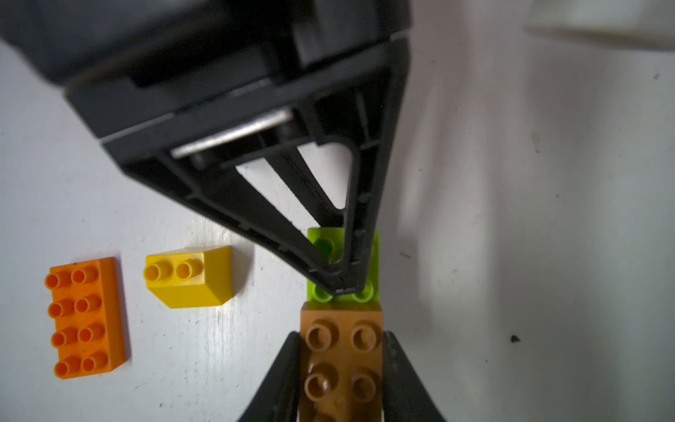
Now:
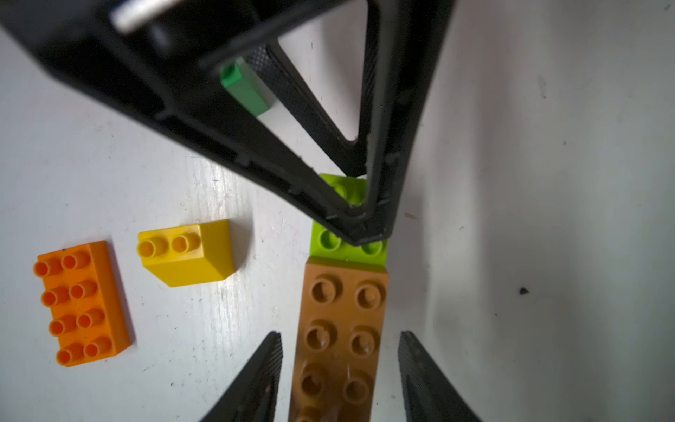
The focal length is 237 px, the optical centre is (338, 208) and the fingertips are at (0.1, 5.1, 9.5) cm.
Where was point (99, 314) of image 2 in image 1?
[100, 329]
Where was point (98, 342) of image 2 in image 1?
[95, 357]
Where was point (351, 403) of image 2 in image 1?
out of view
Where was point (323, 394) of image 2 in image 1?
out of view
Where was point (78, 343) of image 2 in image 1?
[76, 356]
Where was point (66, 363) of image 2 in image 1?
[63, 376]
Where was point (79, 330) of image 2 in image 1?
[79, 343]
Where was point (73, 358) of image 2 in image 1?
[70, 371]
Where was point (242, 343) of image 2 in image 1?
[233, 368]
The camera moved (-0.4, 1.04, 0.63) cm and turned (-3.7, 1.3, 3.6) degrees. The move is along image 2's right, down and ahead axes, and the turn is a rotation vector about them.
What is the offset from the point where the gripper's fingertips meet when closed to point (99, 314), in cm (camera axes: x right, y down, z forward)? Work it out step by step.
In image 1: (100, 329)
Lens distortion: small
Without the rotation = (100, 329) rotated by (3.7, -1.3, -3.6) degrees = (105, 327)
Disparity in y = 327 − 314 = 13 px
Pixels from centre = 327 − 208 = 119 px
Depth = (focal length × move down − pixels from centre × move ahead) / disparity = (237 × 1.04 − 119 × 0.63) / 13 = (246.48 − 74.97) / 13 = 171.51 / 13 = 13.2 cm
Right of the camera ≈ -13.3 cm
Down from the camera ≈ 5.5 cm
From the fingertips = (right, down, depth) − fingertips = (-13.3, 5.5, 13.2) − (0.1, 5.1, 9.5) = (-13.4, 0.4, 3.7) cm
If I closed now, would that point be between the fingertips? no
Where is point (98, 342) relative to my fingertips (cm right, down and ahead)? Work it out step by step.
In image 1: (95, 357)
Lens distortion: small
Without the rotation = (95, 357) rotated by (3.7, -1.3, -3.6) degrees = (103, 354)
Disparity in y = 354 − 342 = 12 px
Pixels from centre = 354 − 208 = 146 px
Depth = (focal length × move down − pixels from centre × move ahead) / disparity = (237 × 1.04 − 146 × 0.63) / 12 = (246.48 − 91.98) / 12 = 154.5 / 12 = 12.9 cm
Right of the camera ≈ -13.1 cm
Down from the camera ≈ 6.8 cm
From the fingertips = (right, down, depth) − fingertips = (-13.1, 6.8, 12.9) − (0.1, 5.1, 9.5) = (-13.2, 1.7, 3.4) cm
If I closed now, would that point be between the fingertips? no
